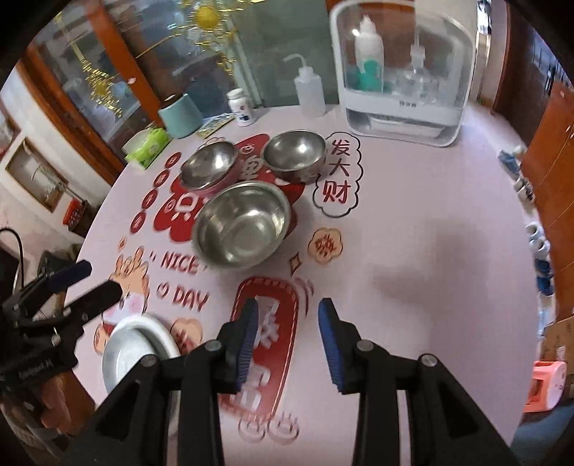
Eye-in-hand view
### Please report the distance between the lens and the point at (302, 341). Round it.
26 cm

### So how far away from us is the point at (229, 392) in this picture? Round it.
6 cm

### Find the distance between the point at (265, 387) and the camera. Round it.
25 cm

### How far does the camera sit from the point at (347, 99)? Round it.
32 cm

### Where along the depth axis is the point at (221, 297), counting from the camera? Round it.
31 cm

